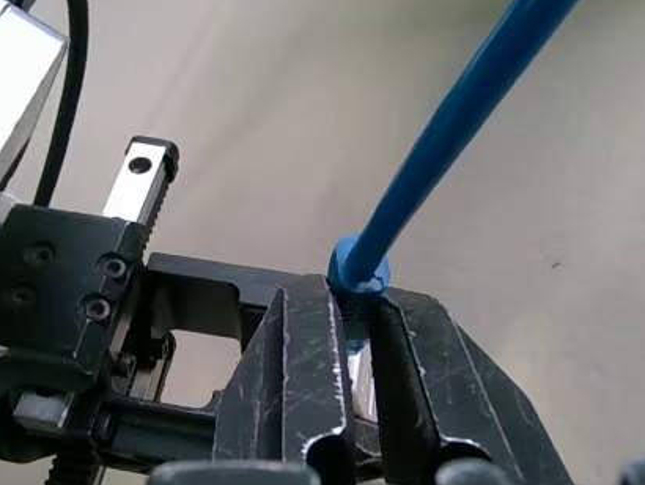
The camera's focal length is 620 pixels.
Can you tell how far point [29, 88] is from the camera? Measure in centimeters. 9.2 cm.
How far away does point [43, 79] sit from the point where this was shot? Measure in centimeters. 9.5 cm.
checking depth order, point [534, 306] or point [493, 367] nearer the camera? Point [493, 367].
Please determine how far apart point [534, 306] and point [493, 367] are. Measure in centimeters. 8.2 cm.
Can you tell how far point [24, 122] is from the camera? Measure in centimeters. 9.4 cm.
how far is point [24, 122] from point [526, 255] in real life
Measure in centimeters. 11.9 cm.
